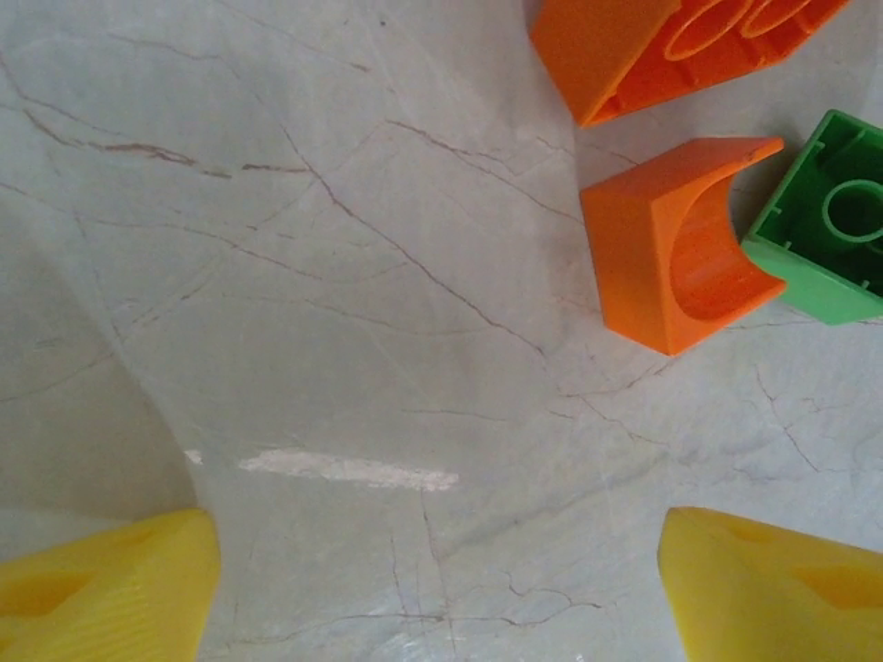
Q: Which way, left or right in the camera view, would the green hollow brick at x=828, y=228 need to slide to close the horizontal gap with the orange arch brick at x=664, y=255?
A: Left.
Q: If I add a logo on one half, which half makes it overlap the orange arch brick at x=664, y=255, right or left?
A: Right.
